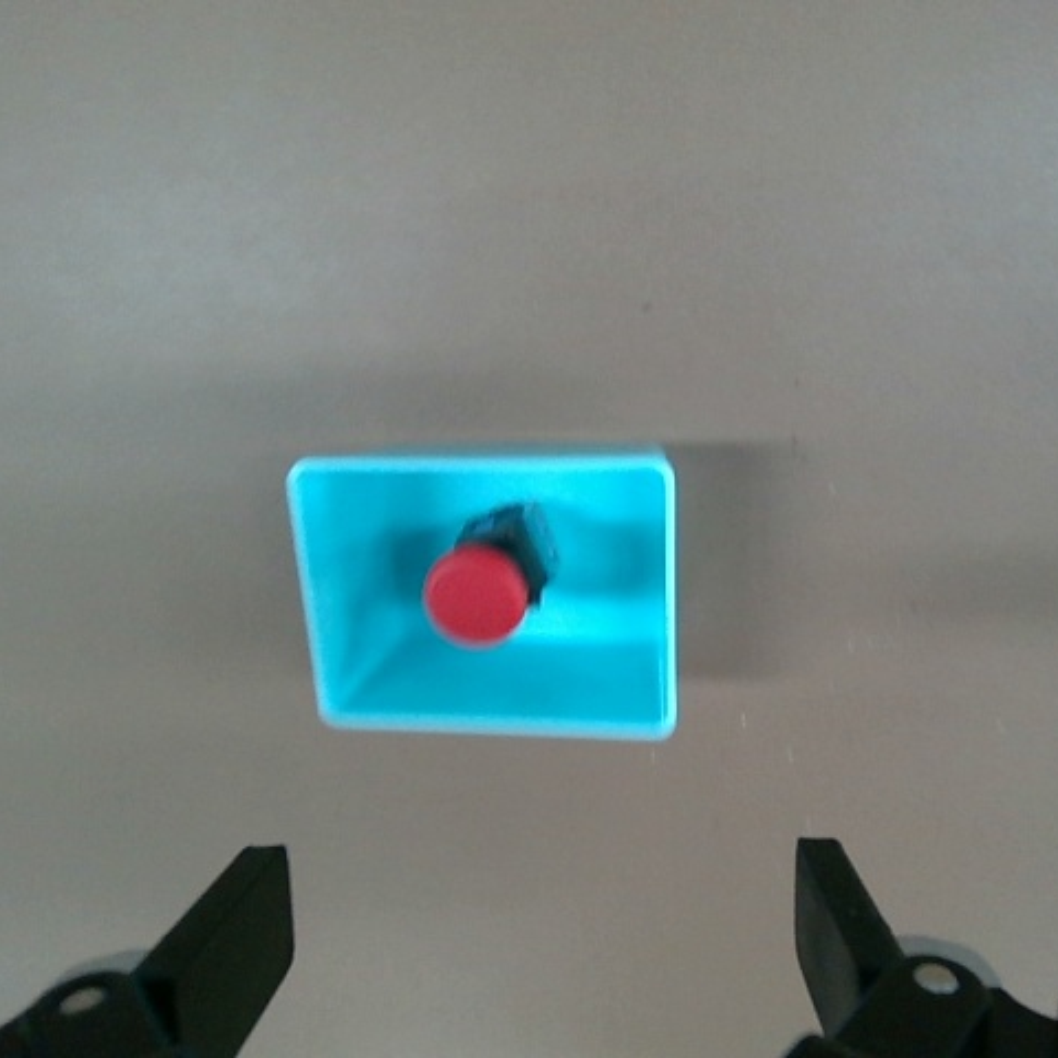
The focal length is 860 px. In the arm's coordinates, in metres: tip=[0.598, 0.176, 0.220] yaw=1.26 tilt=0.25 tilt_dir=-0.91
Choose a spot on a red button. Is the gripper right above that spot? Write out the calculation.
Red button: pixel (474, 589)
Going straight down, the gripper lands at: (650, 531)
Offset right in the picture ~ -0.057 m
Offset up in the picture ~ 0.001 m
Picture right, in the arm's axes = (cos(yaw), sin(yaw)) = (cos(1.26), sin(1.26)) = (0.306, 0.952)
Picture up, in the arm's axes = (-sin(yaw), cos(yaw)) = (-0.952, 0.306)
Move = offset right * picture right + offset up * picture up = -0.057 * (0.306, 0.952) + 0.001 * (-0.952, 0.306) = (-0.018, -0.054) m
Goal = tip + move = (0.598, 0.176) + (-0.018, -0.054) = (0.580, 0.122) m
Length of the move = sqrt((-0.018)**2 + (-0.054)**2) = 0.057 m
Lined up (within 0.02 m)? 0.057 >= 0.02, so no
